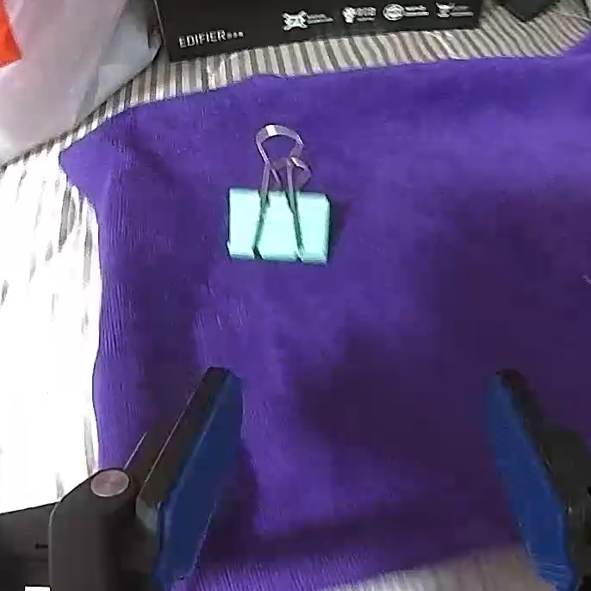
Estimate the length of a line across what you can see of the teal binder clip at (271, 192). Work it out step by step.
True size ≈ 3.8 cm
Endpoints: (229, 192), (320, 194)
Apparent size = √((320 - 229)² + (194 - 192)²) = 91 px
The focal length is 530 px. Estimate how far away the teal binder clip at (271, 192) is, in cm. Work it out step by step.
Distance = focal length · true size / apparent size = 530 · 3.8 / 91 = 22.1 cm
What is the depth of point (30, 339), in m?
0.201
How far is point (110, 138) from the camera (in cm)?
21.5
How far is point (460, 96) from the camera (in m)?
0.260
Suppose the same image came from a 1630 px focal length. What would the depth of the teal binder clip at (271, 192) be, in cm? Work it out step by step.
Distance = focal length · true size / apparent size = 1630 · 3.8 / 91 = 68.1 cm
